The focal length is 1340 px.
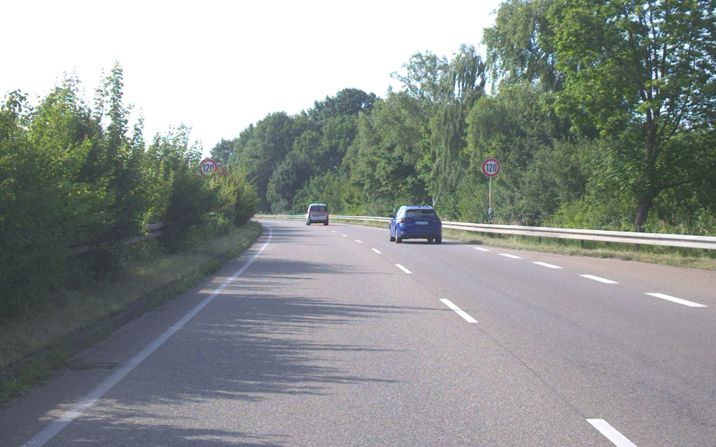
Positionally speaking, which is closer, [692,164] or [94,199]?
[94,199]

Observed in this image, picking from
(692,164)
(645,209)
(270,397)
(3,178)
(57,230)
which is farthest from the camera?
(645,209)

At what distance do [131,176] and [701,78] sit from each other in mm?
21782

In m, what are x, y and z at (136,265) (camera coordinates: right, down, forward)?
(-3.84, 0.73, 23.16)

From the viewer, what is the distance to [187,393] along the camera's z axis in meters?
10.8

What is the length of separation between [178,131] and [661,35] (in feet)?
56.3

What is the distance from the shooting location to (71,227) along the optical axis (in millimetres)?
15696

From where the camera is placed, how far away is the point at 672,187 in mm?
39686

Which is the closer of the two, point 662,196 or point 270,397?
point 270,397

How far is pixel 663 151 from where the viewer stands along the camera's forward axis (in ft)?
131

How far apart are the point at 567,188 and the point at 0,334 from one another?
4502 cm

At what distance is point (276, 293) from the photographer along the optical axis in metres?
22.6

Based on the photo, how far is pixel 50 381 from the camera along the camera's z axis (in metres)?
11.2

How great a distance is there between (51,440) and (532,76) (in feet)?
182

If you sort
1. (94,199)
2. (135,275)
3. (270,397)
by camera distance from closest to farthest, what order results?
(270,397), (94,199), (135,275)

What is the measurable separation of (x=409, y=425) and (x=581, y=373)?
320 cm

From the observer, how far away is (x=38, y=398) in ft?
34.2

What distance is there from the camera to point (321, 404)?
1019 centimetres

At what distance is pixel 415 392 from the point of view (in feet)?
35.6

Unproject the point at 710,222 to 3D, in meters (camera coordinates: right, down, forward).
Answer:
(9.82, -0.02, 37.20)

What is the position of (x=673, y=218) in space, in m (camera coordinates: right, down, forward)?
(10.16, -0.16, 42.97)

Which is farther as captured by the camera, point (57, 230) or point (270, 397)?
point (57, 230)

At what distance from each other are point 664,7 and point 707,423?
30.6 metres
